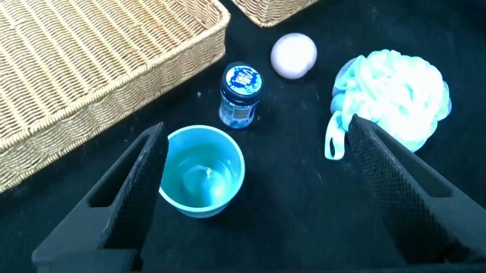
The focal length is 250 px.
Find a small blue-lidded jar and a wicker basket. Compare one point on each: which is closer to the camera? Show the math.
Small blue-lidded jar: pixel (241, 80), depth ~ 27.4 cm
Wicker basket: pixel (96, 55), depth ~ 35.1 cm
Depths: 27.4 < 35.1
Closer: small blue-lidded jar
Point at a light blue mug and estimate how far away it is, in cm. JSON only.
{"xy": [203, 175], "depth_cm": 29.9}
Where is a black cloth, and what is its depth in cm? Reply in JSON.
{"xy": [299, 222], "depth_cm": 29.3}
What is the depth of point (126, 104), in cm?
30.8
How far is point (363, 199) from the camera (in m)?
0.314
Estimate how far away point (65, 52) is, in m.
0.346
